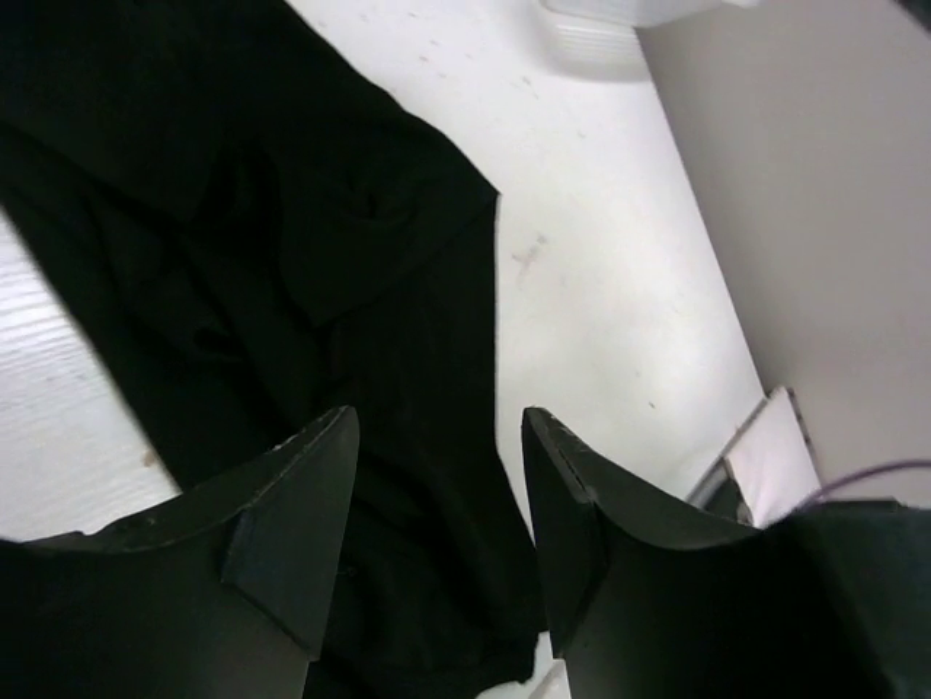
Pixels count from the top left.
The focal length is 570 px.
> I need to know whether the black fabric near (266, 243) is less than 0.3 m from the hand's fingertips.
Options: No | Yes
Yes
